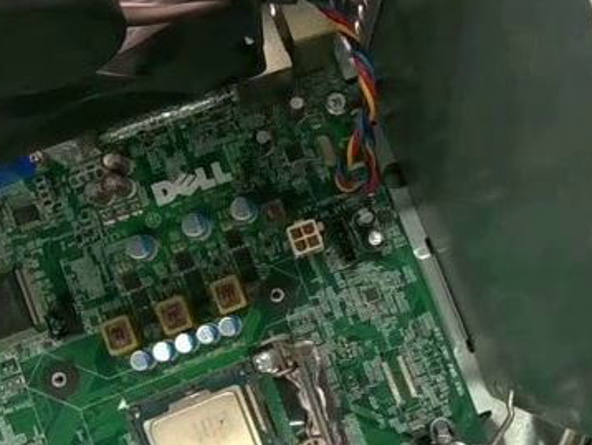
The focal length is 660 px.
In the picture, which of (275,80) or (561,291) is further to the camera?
(275,80)

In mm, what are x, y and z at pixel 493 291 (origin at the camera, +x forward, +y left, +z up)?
(187, -58, -20)

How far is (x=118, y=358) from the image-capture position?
0.730ft

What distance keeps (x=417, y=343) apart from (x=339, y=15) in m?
0.117

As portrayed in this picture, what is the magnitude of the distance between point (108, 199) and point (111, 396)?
6.5 centimetres

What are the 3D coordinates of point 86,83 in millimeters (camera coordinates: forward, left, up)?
(174, 52, 35)

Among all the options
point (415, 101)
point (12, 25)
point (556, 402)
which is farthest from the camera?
point (415, 101)

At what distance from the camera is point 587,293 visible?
0.125 m

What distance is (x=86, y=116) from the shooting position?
184 mm

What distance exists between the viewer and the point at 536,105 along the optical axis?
0.392ft

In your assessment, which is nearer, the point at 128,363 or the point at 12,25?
the point at 12,25

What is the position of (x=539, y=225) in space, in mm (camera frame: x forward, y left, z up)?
(138, -53, -1)

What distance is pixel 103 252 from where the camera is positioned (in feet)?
0.746

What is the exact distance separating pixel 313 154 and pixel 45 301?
0.335 feet

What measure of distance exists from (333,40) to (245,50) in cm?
6.2

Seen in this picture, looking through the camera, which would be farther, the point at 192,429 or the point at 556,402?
the point at 192,429

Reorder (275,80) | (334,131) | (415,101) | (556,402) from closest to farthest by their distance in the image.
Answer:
(556,402)
(415,101)
(275,80)
(334,131)

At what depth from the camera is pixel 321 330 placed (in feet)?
0.736

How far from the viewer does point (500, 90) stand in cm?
13.3

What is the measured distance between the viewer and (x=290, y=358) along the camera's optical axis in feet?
0.726

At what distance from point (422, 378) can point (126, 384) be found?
0.099 m

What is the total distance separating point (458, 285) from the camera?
0.225m

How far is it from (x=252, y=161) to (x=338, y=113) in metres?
0.035
